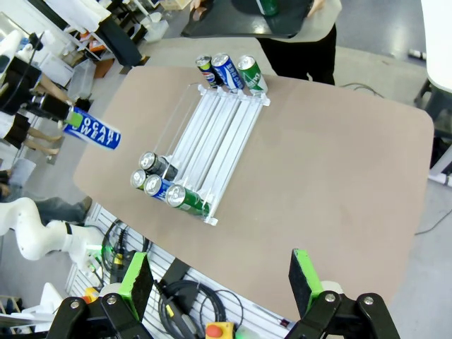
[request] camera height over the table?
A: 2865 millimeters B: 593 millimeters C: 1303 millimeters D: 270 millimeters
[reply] B: 593 millimeters
